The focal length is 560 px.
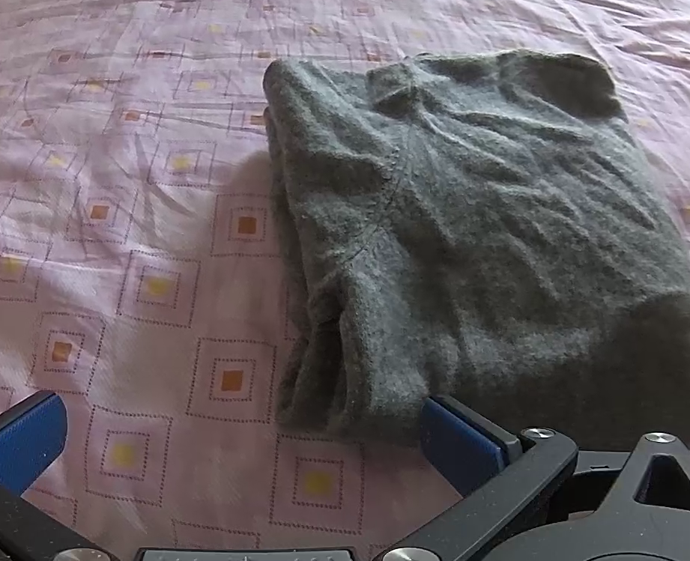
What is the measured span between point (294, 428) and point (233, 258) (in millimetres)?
89

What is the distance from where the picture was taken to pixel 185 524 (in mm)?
192

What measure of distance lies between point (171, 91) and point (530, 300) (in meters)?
0.258

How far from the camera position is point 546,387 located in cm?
19.5

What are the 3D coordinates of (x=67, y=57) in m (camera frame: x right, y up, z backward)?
(-0.209, 0.175, -0.367)

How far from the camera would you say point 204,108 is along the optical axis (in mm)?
326

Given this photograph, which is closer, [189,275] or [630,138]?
[189,275]

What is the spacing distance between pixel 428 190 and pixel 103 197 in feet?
0.549

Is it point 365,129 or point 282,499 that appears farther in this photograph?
point 365,129

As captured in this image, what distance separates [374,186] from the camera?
0.234 metres

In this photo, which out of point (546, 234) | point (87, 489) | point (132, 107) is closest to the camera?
point (87, 489)

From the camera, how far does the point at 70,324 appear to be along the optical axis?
229 millimetres

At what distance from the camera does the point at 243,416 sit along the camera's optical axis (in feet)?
0.703

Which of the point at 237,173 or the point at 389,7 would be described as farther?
the point at 389,7

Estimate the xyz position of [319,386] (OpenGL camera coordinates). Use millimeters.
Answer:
(-9, -40, -208)

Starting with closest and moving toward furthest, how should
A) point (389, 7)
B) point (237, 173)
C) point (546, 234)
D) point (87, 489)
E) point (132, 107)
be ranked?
1. point (87, 489)
2. point (546, 234)
3. point (237, 173)
4. point (132, 107)
5. point (389, 7)

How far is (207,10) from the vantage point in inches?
16.35

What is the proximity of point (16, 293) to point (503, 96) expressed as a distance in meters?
0.282

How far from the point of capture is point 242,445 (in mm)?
207

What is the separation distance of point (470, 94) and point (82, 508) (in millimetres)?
282

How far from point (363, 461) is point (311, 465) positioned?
20 millimetres

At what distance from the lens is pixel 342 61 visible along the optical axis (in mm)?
365

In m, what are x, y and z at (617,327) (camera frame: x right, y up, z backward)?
(0.111, -0.019, -0.205)
